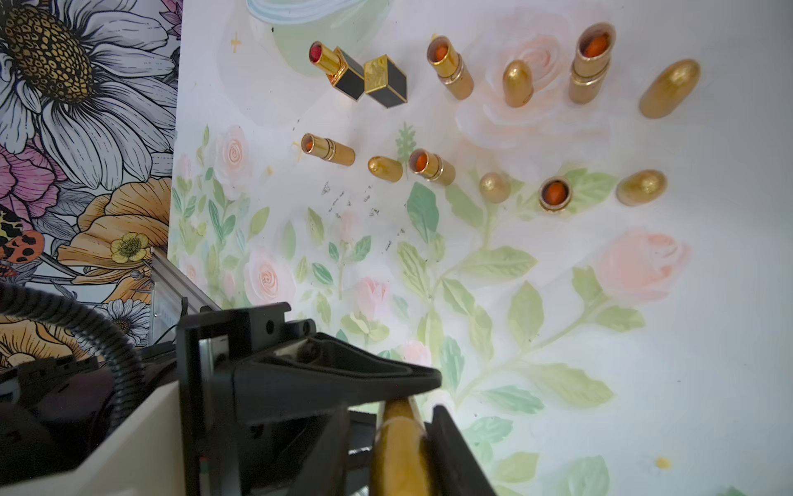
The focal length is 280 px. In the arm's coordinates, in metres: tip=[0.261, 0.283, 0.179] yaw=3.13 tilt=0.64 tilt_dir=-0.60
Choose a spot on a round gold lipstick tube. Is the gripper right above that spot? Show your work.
Round gold lipstick tube: pixel (439, 171)
Spot straight below the gripper: (420, 384)
Offset right in the image ~ -0.039 m (as if seen from straight overhead; perspective puts the point's pixel right of the landing spot)
Offset up in the image ~ 0.099 m
Image right, in the arm's axes = (cos(yaw), sin(yaw)) = (cos(3.13), sin(3.13)) = (-1.000, 0.012)
Image up, in the arm's axes = (-sin(yaw), cos(yaw)) = (-0.012, -1.000)
Move = offset right * image right + offset up * image up = -0.039 * (-1.000, 0.012) + 0.099 * (-0.012, -1.000) = (0.038, -0.099) m
Target = tip + move = (0.261, 0.283) + (0.038, -0.099) = (0.299, 0.184) m
Distance to move = sqrt(0.038**2 + (-0.099)**2) = 0.106 m
Lined up (within 0.02 m)? 0.106 >= 0.02, so no
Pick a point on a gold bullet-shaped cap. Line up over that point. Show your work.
Gold bullet-shaped cap: pixel (673, 87)
Spot straight below the gripper: (420, 384)
Offset right in the image ~ 0.090 m
Offset up in the image ~ 0.130 m
Image right, in the arm's axes = (cos(yaw), sin(yaw)) = (cos(3.13), sin(3.13)) = (-1.000, 0.012)
Image up, in the arm's axes = (-sin(yaw), cos(yaw)) = (-0.012, -1.000)
Move = offset right * image right + offset up * image up = 0.090 * (-1.000, 0.012) + 0.130 * (-0.012, -1.000) = (-0.092, -0.129) m
Target = tip + move = (0.261, 0.283) + (-0.092, -0.129) = (0.169, 0.154) m
Distance to move = sqrt((-0.092)**2 + (-0.129)**2) = 0.158 m
Lined up to begin with (within 0.02 m)? 0.158 >= 0.02, so no
